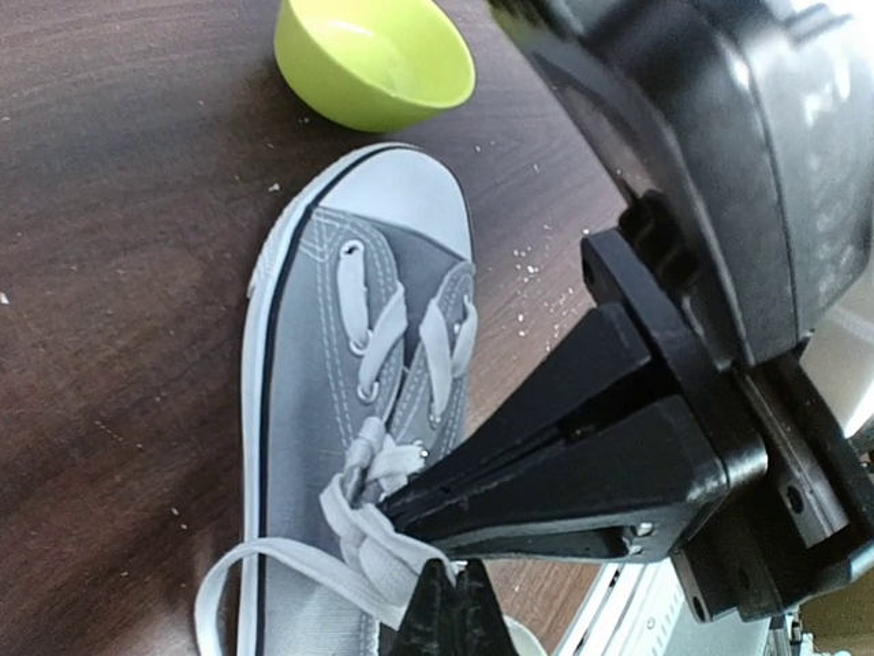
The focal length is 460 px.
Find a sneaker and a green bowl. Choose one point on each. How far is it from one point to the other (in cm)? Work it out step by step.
Sneaker: pixel (362, 315), depth ≈ 15.2 cm
Green bowl: pixel (377, 64), depth ≈ 23.1 cm
Difference in the image plane ≈ 15.2 cm
Depth difference = 23.1 - 15.2 = 7.9 cm
Distance = sqrt(difference in the image plane^2 + depth difference^2) = sqrt(15.2^2 + 7.9^2) = 17.1 cm
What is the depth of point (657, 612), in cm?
29.3
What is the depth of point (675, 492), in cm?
6.9
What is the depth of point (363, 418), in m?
0.145
